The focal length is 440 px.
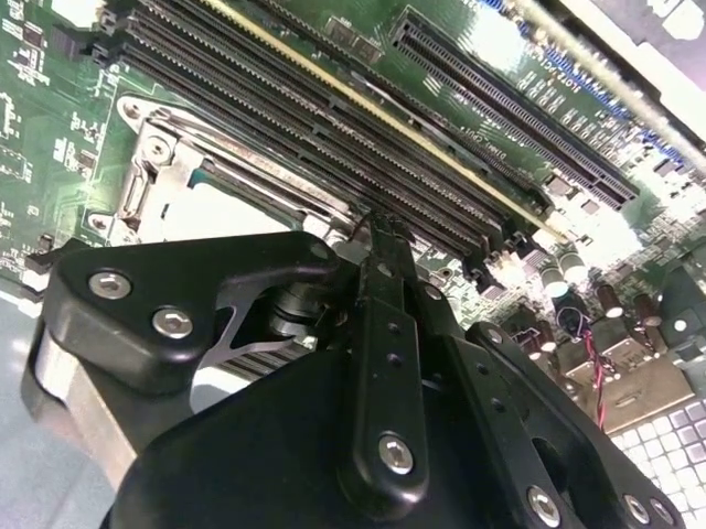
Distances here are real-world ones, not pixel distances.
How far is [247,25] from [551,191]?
108mm

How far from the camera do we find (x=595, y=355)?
0.160 meters

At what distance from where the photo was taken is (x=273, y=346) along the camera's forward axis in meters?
0.109

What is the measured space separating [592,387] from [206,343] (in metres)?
0.176

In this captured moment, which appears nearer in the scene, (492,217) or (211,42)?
(211,42)

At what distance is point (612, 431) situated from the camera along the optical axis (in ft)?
0.560

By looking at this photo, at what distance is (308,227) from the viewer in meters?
0.160

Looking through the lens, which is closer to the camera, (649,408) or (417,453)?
(417,453)

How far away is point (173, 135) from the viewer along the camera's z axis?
0.464 feet

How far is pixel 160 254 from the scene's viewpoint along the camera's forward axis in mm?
81

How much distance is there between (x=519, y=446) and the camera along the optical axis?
0.073m

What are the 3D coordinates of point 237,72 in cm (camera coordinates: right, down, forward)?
(-3.3, -5.6, 12.8)

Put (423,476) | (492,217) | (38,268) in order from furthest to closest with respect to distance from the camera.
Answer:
(38,268)
(492,217)
(423,476)

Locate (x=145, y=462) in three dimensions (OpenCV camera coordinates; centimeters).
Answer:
(-2.5, 2.5, 5.4)

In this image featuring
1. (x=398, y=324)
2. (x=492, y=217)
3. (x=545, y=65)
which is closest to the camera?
(x=398, y=324)

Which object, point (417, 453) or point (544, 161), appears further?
point (544, 161)

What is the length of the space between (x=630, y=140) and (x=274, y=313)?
4.66 inches

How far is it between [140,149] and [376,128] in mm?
79

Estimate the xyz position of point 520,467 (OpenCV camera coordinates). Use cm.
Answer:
(2.7, 3.3, 6.9)

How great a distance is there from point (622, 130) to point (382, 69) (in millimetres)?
75

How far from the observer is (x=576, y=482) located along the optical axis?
0.280 feet

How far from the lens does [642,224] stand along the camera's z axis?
151 mm

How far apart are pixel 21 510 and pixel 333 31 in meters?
0.196
